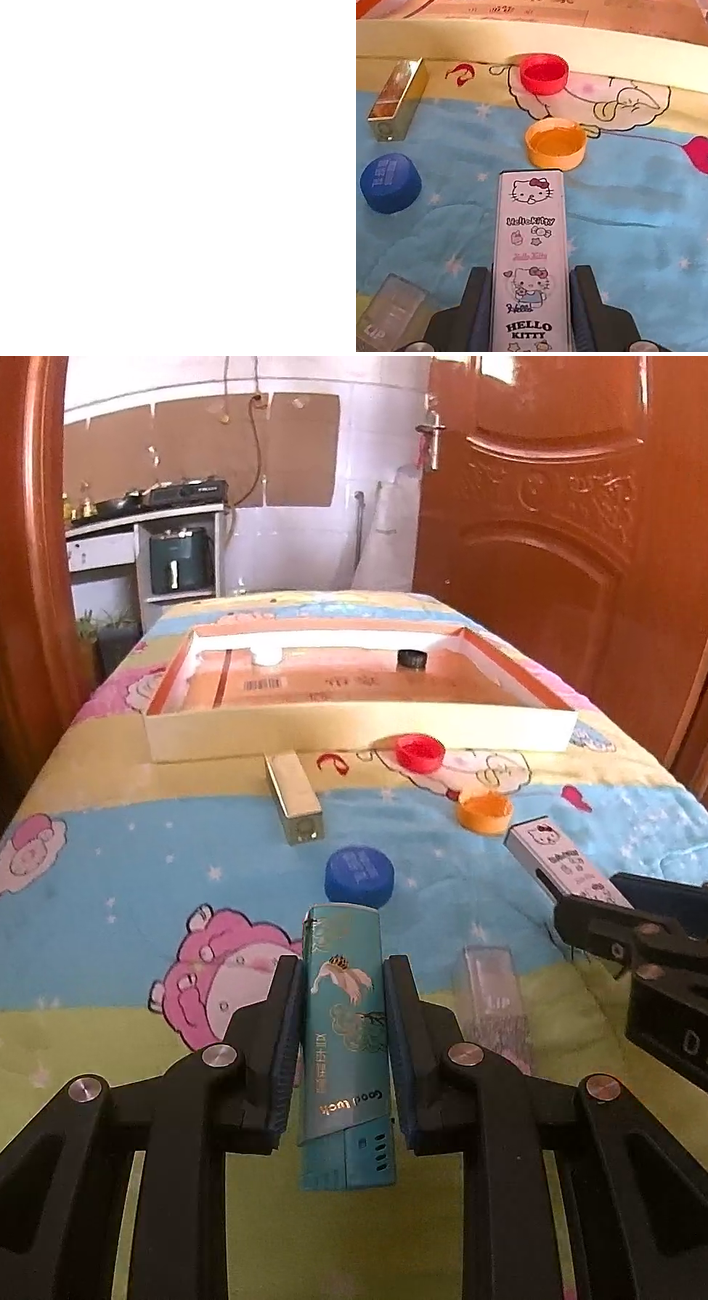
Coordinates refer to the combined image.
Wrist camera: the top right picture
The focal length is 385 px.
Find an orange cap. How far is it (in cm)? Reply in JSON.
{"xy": [555, 142], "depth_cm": 19.5}
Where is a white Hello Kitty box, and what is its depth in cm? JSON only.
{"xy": [530, 274], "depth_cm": 12.0}
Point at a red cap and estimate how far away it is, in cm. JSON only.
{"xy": [543, 73], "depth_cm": 23.9}
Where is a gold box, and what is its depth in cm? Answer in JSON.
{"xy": [398, 98], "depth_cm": 21.0}
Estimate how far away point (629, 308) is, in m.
0.145
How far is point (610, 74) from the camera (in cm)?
24.3
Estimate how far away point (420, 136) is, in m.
0.212
